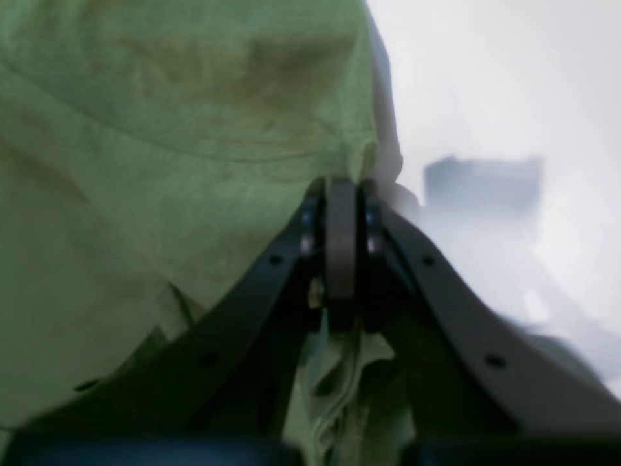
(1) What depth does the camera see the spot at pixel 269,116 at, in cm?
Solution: 14.4cm
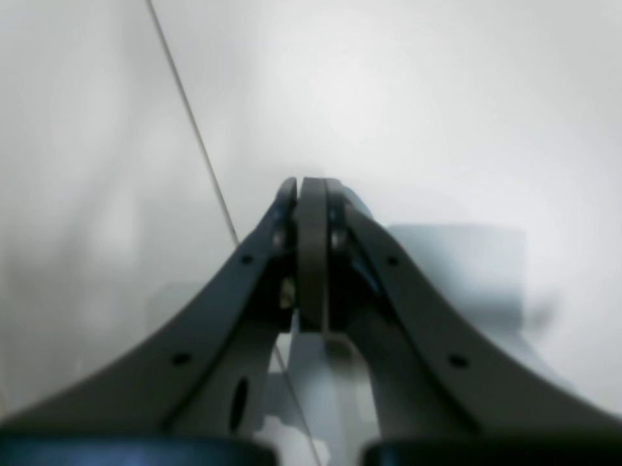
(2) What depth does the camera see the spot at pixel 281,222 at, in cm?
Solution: 9.3cm
